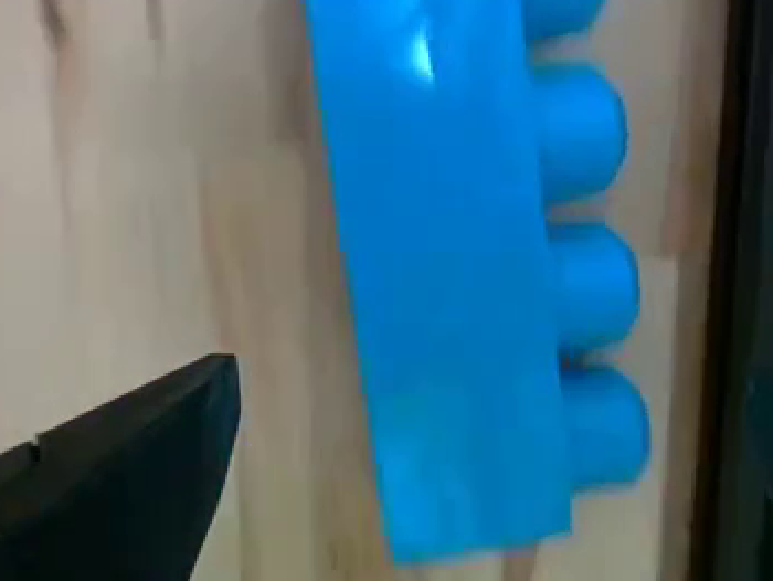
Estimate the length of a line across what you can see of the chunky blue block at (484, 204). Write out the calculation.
Actual size ≈ 5.2 cm
Edges: (338, 224), (592, 191)
Apparent size = √((592 − 338)² + (224 − 191)²) = 256 px
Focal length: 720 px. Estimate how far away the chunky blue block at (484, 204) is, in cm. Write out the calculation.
Depth = focal length × actual size / apparent size = 720 × 5.2 / 256 = 14.6 cm
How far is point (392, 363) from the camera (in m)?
0.140
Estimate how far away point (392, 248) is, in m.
0.137
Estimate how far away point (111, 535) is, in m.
0.073
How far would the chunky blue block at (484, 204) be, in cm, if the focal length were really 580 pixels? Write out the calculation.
Depth = focal length × actual size / apparent size = 580 × 5.2 / 256 = 11.8 cm
